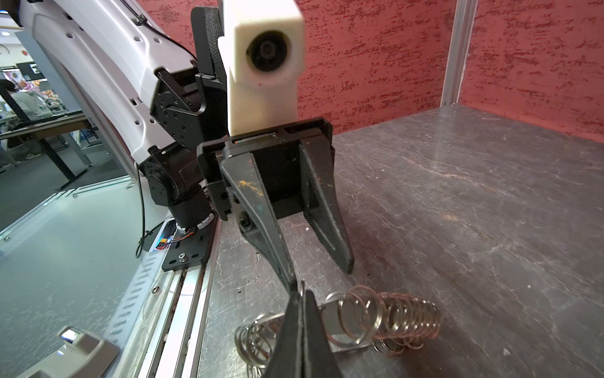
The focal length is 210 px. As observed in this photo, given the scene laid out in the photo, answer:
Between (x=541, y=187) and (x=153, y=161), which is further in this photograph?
(x=541, y=187)

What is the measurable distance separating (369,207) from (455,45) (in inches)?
23.84

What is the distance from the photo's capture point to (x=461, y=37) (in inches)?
24.06

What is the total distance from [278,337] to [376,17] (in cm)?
71.8

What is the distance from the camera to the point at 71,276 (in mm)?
356

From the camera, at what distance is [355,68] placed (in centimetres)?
62.5

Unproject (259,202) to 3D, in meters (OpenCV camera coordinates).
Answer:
(-0.022, 0.010, 0.120)

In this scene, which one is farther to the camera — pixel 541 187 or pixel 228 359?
pixel 541 187

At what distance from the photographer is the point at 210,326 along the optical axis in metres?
0.25

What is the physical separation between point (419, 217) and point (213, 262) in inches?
12.66

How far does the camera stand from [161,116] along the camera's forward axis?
241 millimetres

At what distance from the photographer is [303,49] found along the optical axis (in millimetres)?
106

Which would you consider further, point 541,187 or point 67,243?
point 67,243

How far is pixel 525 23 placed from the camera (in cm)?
47.7

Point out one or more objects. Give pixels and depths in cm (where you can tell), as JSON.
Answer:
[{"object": "keyring", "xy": [392, 319]}, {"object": "grey table", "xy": [473, 202], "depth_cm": 32.6}]

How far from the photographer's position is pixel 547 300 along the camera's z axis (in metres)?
0.21

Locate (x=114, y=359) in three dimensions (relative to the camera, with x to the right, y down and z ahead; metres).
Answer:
(-0.207, 0.186, 0.238)
